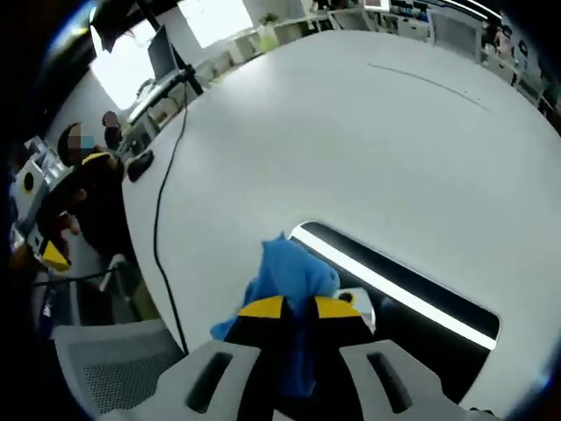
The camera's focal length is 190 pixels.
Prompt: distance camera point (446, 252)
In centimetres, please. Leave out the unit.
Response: 11

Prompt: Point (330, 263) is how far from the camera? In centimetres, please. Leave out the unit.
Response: 14

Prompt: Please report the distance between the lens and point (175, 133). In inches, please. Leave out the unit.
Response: 14

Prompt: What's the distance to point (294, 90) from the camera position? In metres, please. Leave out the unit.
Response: 0.28

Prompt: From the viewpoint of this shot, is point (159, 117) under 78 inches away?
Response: no

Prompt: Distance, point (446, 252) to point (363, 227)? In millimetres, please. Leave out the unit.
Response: 81

